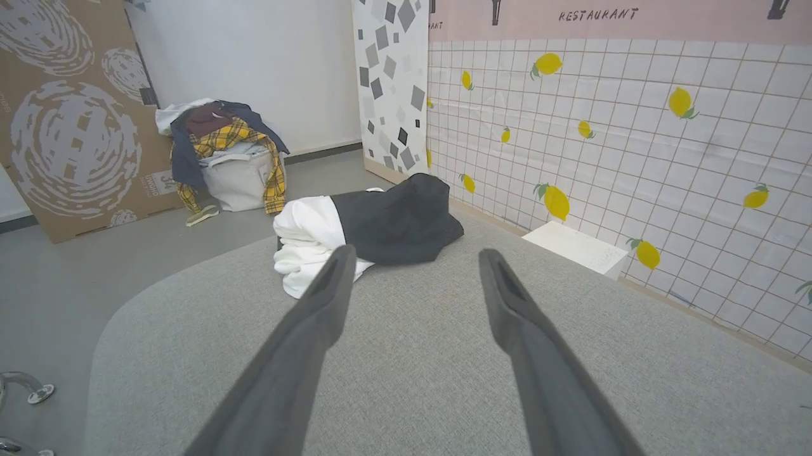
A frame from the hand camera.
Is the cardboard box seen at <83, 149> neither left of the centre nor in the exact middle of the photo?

no

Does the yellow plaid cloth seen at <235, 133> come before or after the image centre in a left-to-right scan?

before

